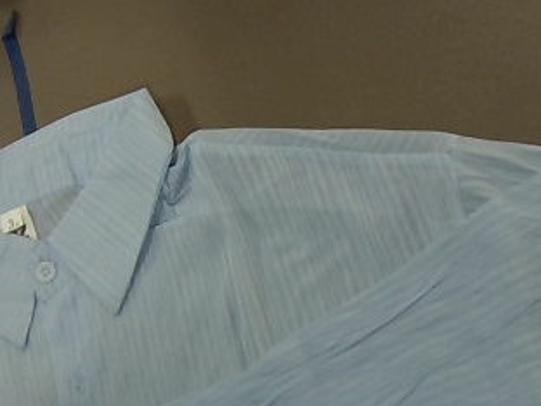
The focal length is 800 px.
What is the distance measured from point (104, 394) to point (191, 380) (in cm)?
5.6

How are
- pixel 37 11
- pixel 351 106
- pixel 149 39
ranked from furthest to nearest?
pixel 37 11 > pixel 149 39 > pixel 351 106

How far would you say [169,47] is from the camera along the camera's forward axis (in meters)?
0.468

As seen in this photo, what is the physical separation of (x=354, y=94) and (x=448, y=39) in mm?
55

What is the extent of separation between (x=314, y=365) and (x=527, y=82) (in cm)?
17.4

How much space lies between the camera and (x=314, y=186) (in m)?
0.415

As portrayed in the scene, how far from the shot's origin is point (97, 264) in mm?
466

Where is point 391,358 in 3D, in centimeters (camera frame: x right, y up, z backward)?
(5.8, -7.6, -38.5)

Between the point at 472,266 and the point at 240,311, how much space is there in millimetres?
127

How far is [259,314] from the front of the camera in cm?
42.0

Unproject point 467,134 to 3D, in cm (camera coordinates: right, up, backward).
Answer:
(9.6, 3.4, -38.4)

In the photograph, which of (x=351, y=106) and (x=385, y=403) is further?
(x=351, y=106)

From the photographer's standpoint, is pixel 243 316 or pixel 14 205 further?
pixel 14 205

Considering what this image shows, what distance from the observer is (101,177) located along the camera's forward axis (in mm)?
471

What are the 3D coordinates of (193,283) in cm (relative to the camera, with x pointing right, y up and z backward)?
(-4.1, -4.4, -44.0)

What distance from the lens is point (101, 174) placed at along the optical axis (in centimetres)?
47.1

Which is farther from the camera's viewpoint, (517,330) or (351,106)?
(351,106)

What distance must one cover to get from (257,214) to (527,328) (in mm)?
154

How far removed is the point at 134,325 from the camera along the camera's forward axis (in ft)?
1.487

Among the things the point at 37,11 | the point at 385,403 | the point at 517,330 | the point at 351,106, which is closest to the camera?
the point at 517,330

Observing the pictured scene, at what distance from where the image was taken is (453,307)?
374 millimetres

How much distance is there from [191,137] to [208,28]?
0.209ft

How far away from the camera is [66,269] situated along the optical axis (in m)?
0.476
